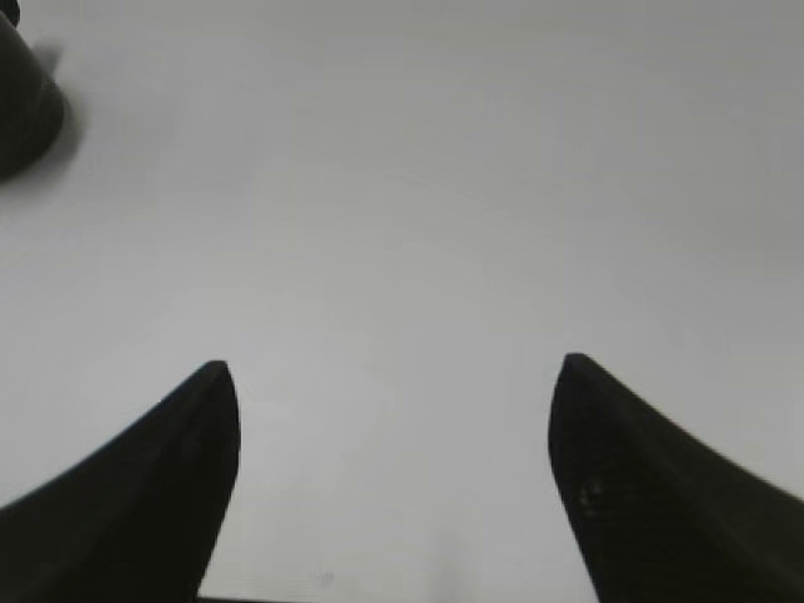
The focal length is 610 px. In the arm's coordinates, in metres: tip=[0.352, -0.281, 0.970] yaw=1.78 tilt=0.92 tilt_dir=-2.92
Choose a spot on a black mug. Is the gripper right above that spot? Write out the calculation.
Black mug: at (32, 103)
Spot straight below the gripper: (400, 524)
Offset right in the image ≈ -0.204 m
Offset up in the image ≈ 0.220 m
Image right, in the arm's axes = (cos(yaw), sin(yaw)) = (cos(1.78), sin(1.78)) = (-0.208, 0.978)
Image up, in the arm's axes = (-sin(yaw), cos(yaw)) = (-0.978, -0.208)
Move = offset right × image right + offset up × image up = -0.204 × (-0.208, 0.978) + 0.220 × (-0.978, -0.208) = (-0.173, -0.245) m
Target = tip + move = (0.352, -0.281) + (-0.173, -0.245) = (0.179, -0.526) m
Distance to move = √((-0.173)² + (-0.245)²) = 0.300 m
Lined up (within 0.02 m)? 0.300 ≥ 0.02, so no
